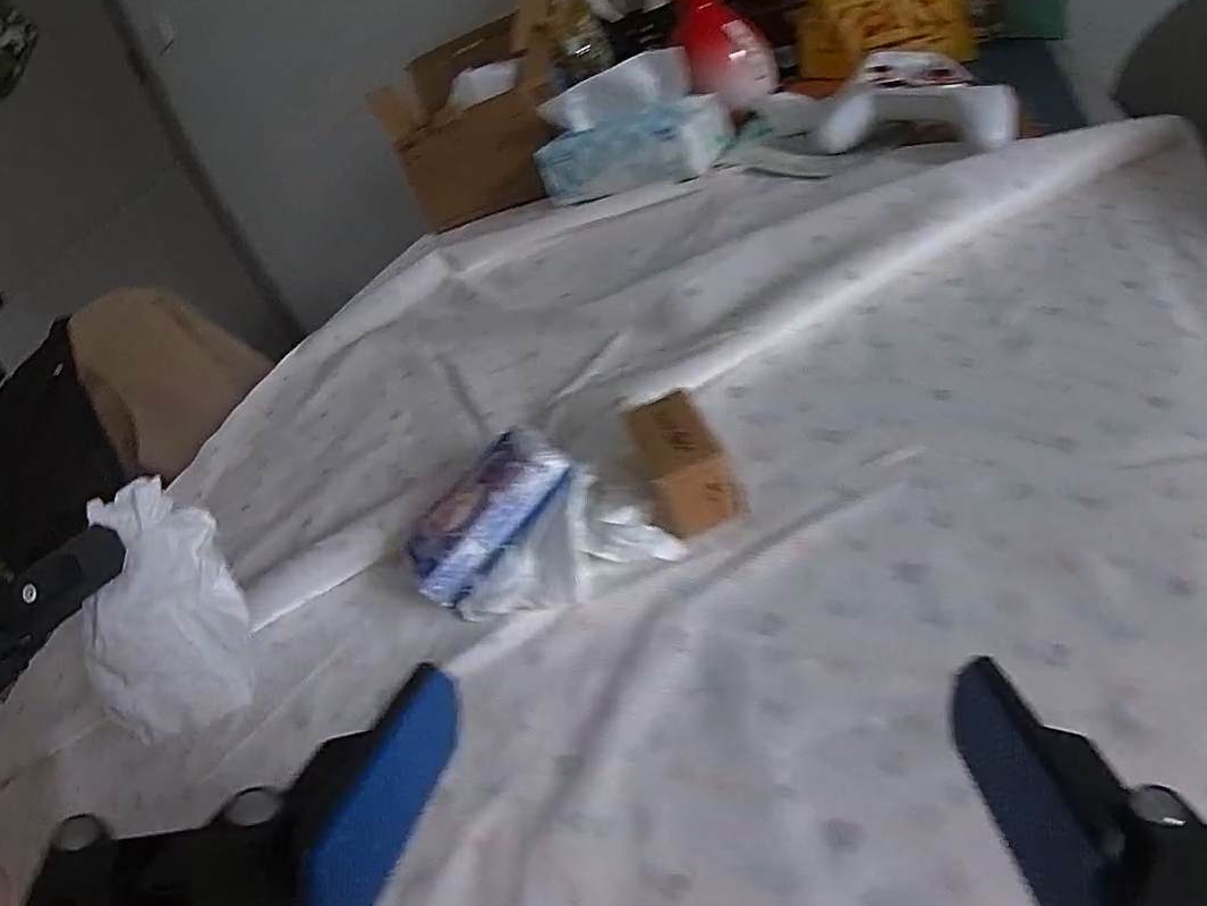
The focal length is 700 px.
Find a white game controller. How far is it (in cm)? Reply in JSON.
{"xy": [916, 111], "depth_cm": 42.9}
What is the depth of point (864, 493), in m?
0.243
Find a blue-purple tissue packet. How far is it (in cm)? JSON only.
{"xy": [485, 519], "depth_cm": 24.6}
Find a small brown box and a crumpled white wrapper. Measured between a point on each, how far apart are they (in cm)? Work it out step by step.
Small brown box: pixel (689, 463), depth ≈ 23.4 cm
Crumpled white wrapper: pixel (604, 542), depth ≈ 24.5 cm
Difference across the image ≈ 4.1 cm
Depth difference = 24.5 - 23.4 = 1.1 cm
Total distance = √(difference across the image² + depth difference²) = √(4.1² + 1.1²) = 4.2 cm
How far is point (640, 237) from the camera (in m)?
0.459
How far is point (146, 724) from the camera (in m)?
0.179
